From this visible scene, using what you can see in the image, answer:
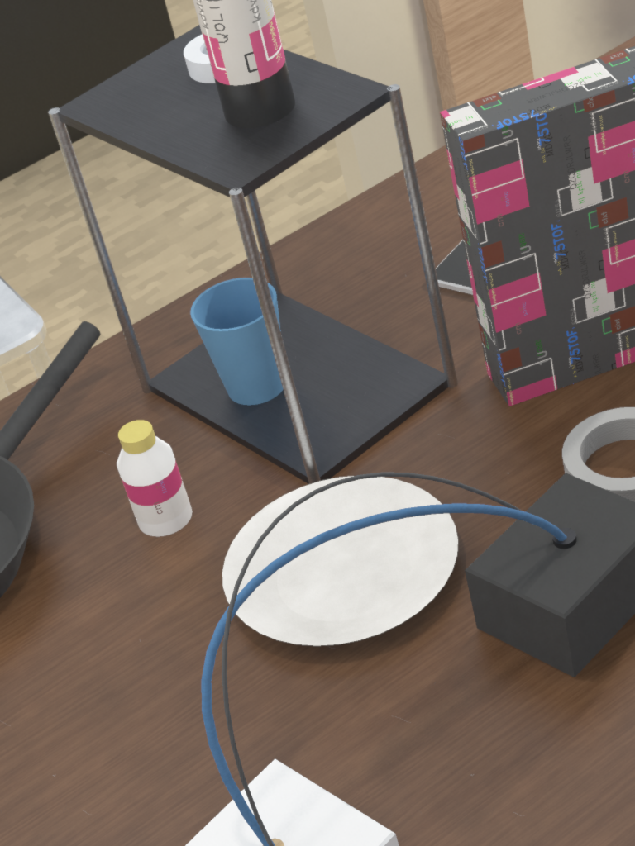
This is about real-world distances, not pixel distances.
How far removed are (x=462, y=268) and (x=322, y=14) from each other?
103.5cm

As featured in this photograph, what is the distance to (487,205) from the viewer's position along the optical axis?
4.896 ft

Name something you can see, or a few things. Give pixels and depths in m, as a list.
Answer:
- cup [240, 345]: 1.632 m

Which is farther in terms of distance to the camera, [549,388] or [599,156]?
[549,388]

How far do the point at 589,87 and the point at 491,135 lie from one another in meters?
0.09

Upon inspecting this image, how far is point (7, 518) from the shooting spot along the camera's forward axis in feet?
5.38

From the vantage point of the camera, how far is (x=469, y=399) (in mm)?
1645

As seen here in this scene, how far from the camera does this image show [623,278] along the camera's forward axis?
157.8 cm

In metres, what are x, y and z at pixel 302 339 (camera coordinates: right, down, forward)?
(-0.015, -0.081, 1.751)

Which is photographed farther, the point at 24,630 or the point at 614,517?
the point at 24,630

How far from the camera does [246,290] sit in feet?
5.52

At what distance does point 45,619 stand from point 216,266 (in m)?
2.13

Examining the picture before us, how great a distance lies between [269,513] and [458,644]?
225 mm

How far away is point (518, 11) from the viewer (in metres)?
2.86

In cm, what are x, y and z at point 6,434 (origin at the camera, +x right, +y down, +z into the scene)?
(-28.8, 1.0, 166.5)

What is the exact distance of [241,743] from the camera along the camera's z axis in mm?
1383

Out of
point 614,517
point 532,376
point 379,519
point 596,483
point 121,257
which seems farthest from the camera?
point 121,257

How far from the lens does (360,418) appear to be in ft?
5.38
